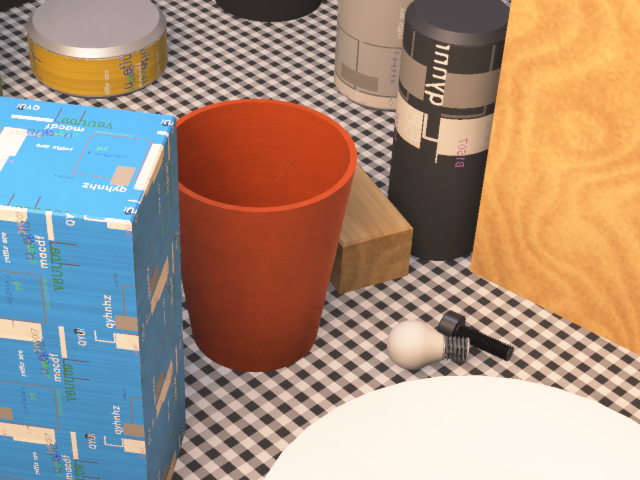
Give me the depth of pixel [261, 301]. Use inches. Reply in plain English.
About 22 inches from the camera.
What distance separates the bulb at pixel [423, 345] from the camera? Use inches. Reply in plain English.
23 inches from the camera.
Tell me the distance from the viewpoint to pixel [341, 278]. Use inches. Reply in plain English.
Somewhere near 25 inches.
